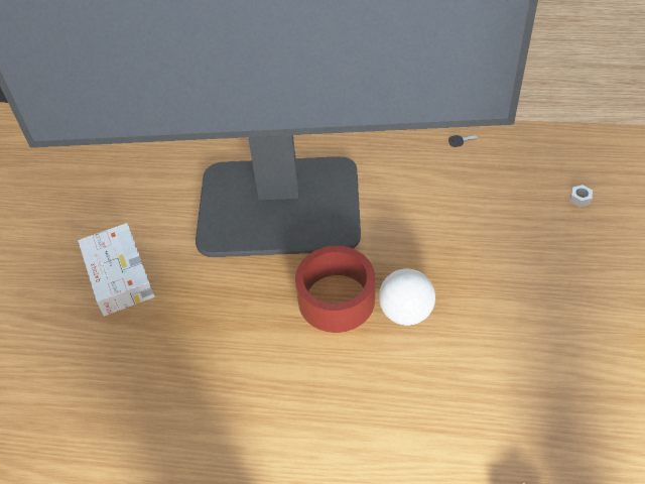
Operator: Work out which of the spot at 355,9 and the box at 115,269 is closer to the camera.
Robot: The spot at 355,9
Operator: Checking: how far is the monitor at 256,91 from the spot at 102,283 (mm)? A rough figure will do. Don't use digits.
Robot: Three hundred six millimetres
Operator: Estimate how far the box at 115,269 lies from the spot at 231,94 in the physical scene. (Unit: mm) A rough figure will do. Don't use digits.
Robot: Two hundred sixty-seven millimetres
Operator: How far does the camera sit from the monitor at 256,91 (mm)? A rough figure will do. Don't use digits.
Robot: Eight hundred seventy-nine millimetres
